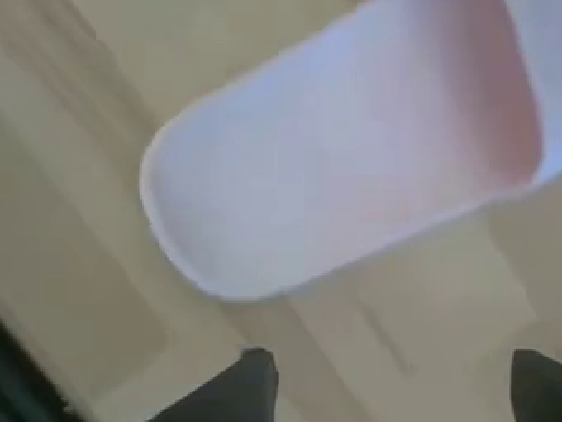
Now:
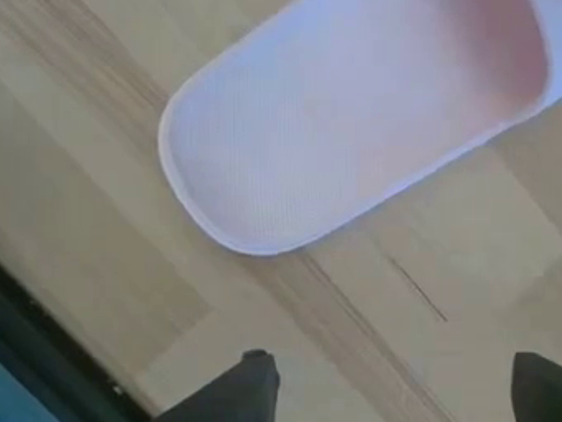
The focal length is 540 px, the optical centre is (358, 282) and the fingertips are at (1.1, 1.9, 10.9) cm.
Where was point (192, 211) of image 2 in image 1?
[166, 247]
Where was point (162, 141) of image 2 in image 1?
[145, 171]
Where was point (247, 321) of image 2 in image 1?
[211, 361]
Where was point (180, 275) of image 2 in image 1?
[149, 309]
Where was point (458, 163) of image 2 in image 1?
[440, 227]
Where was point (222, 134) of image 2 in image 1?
[208, 171]
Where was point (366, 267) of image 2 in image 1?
[337, 318]
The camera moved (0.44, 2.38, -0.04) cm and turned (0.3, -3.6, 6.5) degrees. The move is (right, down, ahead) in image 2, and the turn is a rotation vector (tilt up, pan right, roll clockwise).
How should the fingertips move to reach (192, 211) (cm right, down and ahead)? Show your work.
Match in image 1: (166, 247)
Lens distortion: small
With the camera's turn undone = (166, 247) rotated by (-0.3, 3.6, -6.5) degrees = (201, 270)
Shift in y = 270 − 211 = 59 px
Pixels from centre = 270 − 282 = -12 px
Depth = (focal length × move down − pixels from centre × move ahead) / shift = (540 × 2.38 − (-12) × (-0.04)) / 59 = (1285.2 − 0.48) / 59 = 1284.72 / 59 = 21.8 cm
Right of the camera = (x − centre x) × depth / focal length = (192 − 358) × 21.8 / 540 = -6.7 cm
Down from the camera = (y − centre y) × depth / focal length = (211 − 282) × 21.8 / 540 = -2.9 cm
Offset = (right, down, depth) − fingertips = (-6.7, -2.9, 21.8) − (1.1, 1.9, 10.9) = (-7.8, -4.8, 10.9) cm
Would closing now pinch that exact spot? no
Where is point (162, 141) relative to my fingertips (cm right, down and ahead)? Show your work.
Match in image 1: (145, 171)
Lens distortion: small
With the camera's turn undone = (145, 171) rotated by (-0.3, 3.6, -6.5) degrees = (173, 199)
Shift in y = 199 − 141 = 58 px
Pixels from centre = 199 − 282 = -83 px
Depth = (focal length × move down − pixels from centre × move ahead) / shift = (540 × 2.38 − (-83) × (-0.04)) / 58 = (1285.2 − 3.32) / 58 = 1281.88 / 58 = 22.1 cm
Right of the camera = (x − centre x) × depth / focal length = (162 − 358) × 22.1 / 540 = -8.0 cm
Down from the camera = (y − centre y) × depth / focal length = (141 − 282) × 22.1 / 540 = -5.8 cm
Offset = (right, down, depth) − fingertips = (-8.0, -5.8, 22.1) − (1.1, 1.9, 10.9) = (-9.1, -7.7, 11.2) cm
Would closing now pinch that exact spot? no
